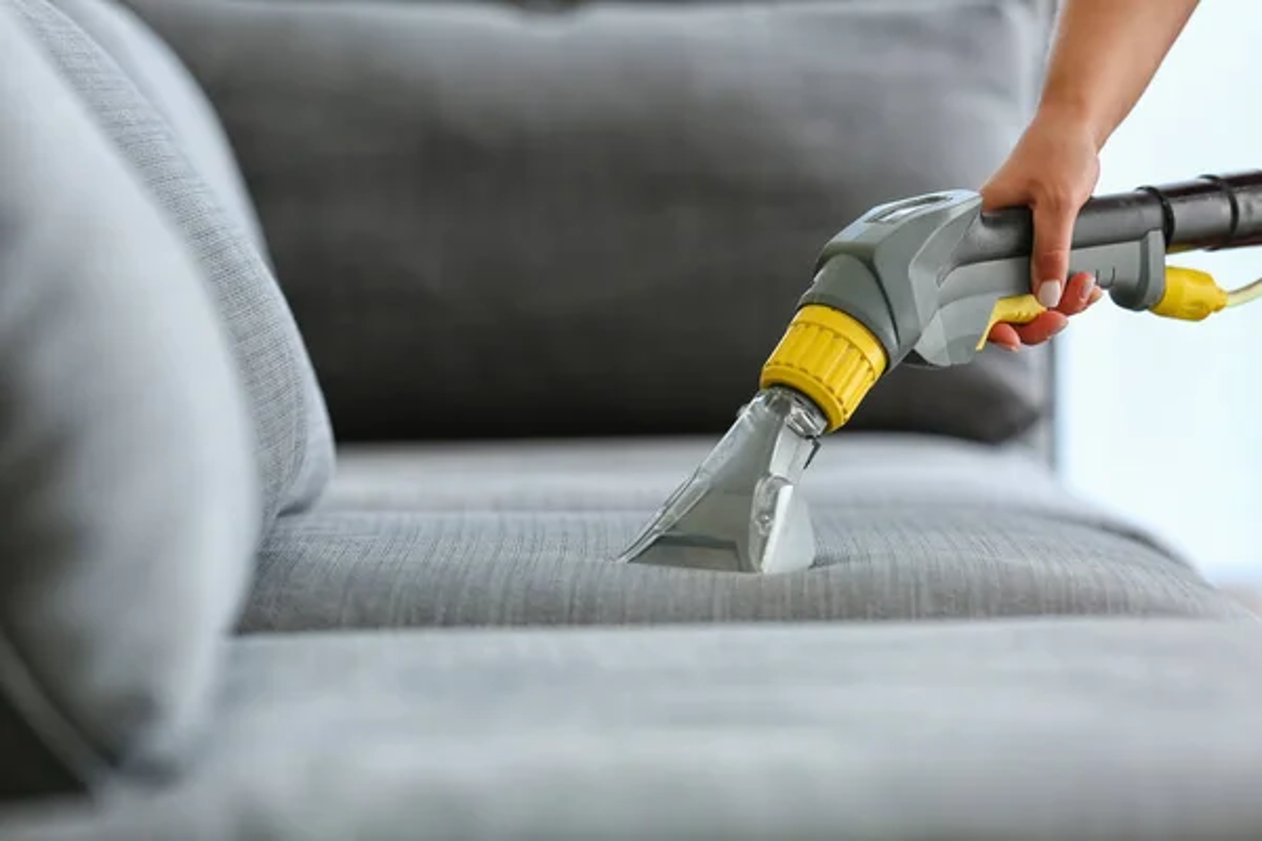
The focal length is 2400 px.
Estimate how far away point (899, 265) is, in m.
1.438
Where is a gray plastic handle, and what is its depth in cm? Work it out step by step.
Location: (972, 268)
Endpoints: (800, 301), (1162, 242)
Span in the image = √((1162 − 800)² + (301 − 242)²) = 367 px
True span ≈ 22.9 cm
Distance = focal length × true span / span in the image = 2400 × 22.9 / 367 = 149.8 cm
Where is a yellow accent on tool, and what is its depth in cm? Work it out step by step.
Location: (827, 360)
Endpoints: (781, 339), (871, 385)
Span in the image = √((871 − 781)² + (385 − 339)²) = 101 px
True span ≈ 6.1 cm
Distance = focal length × true span / span in the image = 2400 × 6.1 / 101 = 145.0 cm
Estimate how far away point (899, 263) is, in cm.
143.9
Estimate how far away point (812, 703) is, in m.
1.129
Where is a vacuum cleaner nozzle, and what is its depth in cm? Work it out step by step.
Location: (743, 497)
Endpoints: (684, 566), (817, 408)
Span in the image = √((817 − 684)² + (566 − 408)²) = 207 px
True span ≈ 12.3 cm
Distance = focal length × true span / span in the image = 2400 × 12.3 / 207 = 142.6 cm
